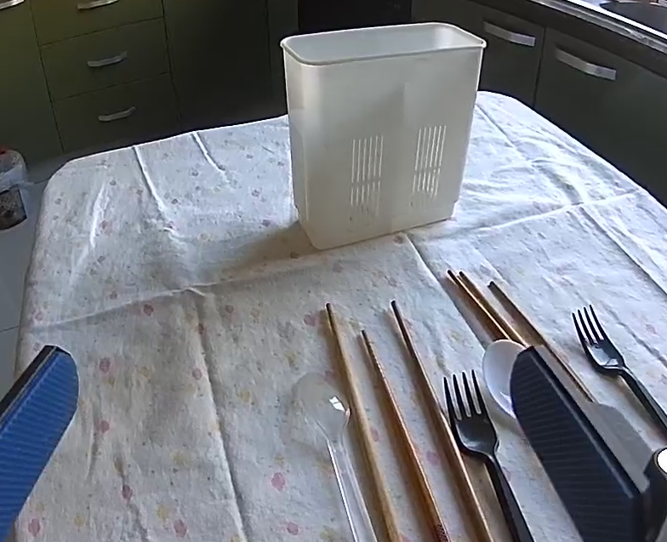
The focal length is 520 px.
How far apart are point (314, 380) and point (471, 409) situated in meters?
0.100

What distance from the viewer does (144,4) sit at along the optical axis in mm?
1588

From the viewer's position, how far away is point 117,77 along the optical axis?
1716 millimetres

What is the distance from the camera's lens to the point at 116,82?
5.651 ft

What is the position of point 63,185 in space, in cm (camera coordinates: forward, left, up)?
(49.4, 28.3, 8.5)

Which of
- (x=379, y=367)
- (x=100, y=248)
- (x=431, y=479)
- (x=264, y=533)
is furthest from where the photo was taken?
(x=100, y=248)

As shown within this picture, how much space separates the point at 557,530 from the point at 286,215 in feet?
1.086

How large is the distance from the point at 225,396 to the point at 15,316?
1279 millimetres

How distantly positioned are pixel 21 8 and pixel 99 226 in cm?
148.3

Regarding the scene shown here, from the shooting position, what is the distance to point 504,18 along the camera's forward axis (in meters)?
0.894

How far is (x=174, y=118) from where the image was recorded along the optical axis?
195.4 cm

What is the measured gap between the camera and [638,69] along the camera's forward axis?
0.685 metres

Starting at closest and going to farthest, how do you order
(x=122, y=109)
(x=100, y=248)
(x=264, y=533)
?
(x=264, y=533) → (x=100, y=248) → (x=122, y=109)

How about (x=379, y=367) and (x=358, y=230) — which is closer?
(x=379, y=367)

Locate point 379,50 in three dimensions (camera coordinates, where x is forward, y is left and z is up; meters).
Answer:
(0.379, -0.037, 0.169)

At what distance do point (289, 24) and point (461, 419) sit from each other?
1.716m

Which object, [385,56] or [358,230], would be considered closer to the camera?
[385,56]

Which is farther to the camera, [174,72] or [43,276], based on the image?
[174,72]

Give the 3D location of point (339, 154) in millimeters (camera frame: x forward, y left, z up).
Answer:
(364, -5, 82)

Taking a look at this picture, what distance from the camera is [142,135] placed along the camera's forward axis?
1.927 meters

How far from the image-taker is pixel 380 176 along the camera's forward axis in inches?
15.39

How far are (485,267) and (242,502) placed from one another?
0.840 ft

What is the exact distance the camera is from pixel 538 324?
36.1 cm
